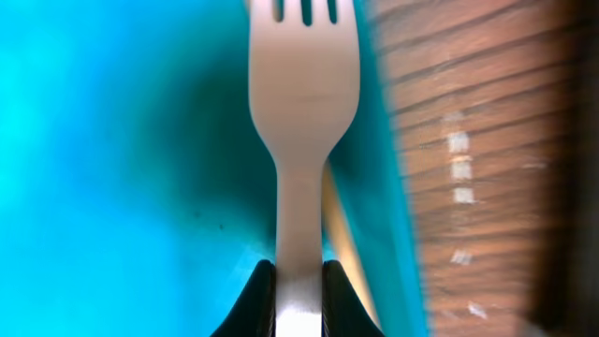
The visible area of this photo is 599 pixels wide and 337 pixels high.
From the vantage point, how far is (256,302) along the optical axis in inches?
2.61

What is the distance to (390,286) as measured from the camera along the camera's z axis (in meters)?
0.117

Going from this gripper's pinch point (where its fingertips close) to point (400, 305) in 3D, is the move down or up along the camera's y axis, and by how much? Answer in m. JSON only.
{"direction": "down", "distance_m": 0.020}

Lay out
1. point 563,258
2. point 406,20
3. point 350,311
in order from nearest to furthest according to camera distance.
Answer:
1. point 350,311
2. point 406,20
3. point 563,258

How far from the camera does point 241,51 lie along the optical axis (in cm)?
8.7

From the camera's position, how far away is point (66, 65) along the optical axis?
3.48 inches

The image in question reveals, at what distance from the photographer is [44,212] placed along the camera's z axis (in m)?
0.103

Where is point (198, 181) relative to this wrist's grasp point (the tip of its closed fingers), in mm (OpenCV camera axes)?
(-32, -30, 4)

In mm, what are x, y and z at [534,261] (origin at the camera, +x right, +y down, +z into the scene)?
(90, 36, 114)

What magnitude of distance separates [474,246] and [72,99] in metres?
0.145

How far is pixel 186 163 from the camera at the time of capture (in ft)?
0.320

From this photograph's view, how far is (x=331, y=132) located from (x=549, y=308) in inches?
4.60

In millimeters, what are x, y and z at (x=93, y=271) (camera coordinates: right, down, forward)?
(-75, 38, 111)

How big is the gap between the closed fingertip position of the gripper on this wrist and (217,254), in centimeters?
3.2

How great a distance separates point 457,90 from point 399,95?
0.061 feet

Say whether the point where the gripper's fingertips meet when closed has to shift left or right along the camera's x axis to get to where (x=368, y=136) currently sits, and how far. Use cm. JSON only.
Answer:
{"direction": "right", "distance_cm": 2.4}

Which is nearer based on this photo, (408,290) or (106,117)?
(106,117)

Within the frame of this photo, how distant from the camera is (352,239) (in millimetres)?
111

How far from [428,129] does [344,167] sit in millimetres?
30

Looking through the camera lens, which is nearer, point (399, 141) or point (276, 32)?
point (276, 32)

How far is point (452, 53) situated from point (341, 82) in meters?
0.040

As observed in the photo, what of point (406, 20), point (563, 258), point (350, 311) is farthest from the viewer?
point (563, 258)

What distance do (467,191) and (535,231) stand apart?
0.032 m

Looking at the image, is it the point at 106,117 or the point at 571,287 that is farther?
the point at 571,287

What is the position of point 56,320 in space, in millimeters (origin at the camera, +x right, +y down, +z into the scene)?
(-95, 61, 119)

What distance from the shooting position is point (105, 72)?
0.088m

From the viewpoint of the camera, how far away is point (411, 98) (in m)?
0.097
